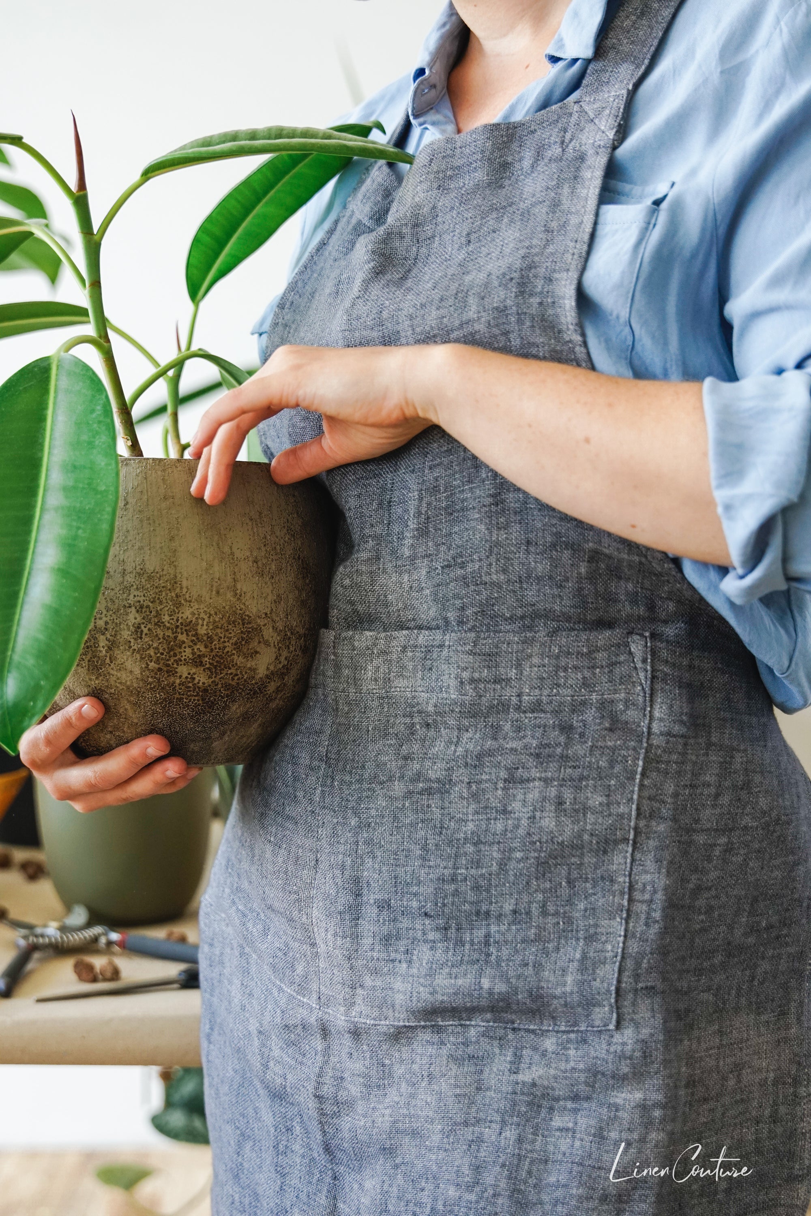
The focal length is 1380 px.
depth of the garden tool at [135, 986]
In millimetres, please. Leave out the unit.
1190
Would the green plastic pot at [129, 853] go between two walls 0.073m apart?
no
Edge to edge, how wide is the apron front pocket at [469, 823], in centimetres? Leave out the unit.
21
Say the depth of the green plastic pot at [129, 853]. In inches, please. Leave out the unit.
50
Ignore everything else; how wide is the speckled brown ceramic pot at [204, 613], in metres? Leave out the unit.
0.17
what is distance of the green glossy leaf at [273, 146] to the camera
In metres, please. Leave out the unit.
0.86
